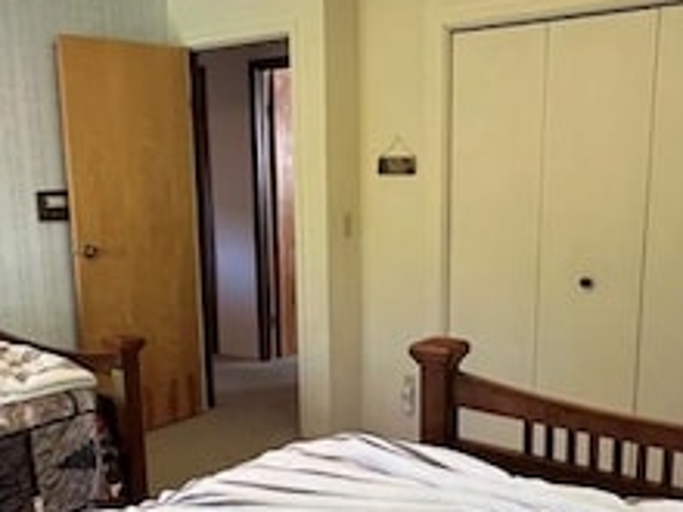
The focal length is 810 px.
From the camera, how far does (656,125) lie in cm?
296

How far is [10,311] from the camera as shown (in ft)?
11.3

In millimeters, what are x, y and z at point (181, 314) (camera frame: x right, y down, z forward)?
(-821, 311, 4081)

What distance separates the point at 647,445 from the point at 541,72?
1.99 m

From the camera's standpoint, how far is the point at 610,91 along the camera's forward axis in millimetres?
3062

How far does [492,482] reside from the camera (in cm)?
145

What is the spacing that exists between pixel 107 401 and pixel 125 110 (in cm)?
154

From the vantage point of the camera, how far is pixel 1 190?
134 inches

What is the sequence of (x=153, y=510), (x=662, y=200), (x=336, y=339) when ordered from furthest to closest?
(x=336, y=339), (x=662, y=200), (x=153, y=510)

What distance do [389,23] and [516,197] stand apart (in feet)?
3.12

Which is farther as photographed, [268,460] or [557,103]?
[557,103]

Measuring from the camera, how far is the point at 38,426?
2438mm

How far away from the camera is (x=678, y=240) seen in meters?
2.94

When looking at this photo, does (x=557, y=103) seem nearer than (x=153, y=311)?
Yes

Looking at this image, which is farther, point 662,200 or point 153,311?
point 153,311

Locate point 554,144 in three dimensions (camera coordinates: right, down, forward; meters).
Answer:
(0.82, -0.42, 3.21)

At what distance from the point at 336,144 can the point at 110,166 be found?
104cm

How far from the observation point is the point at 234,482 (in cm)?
157

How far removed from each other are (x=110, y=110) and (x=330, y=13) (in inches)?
42.0

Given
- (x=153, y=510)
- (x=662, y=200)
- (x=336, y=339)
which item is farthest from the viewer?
(x=336, y=339)

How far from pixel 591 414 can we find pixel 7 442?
5.54 feet

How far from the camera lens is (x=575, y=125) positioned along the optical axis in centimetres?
315

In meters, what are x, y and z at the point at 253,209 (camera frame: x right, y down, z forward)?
(-0.59, -0.29, 5.37)
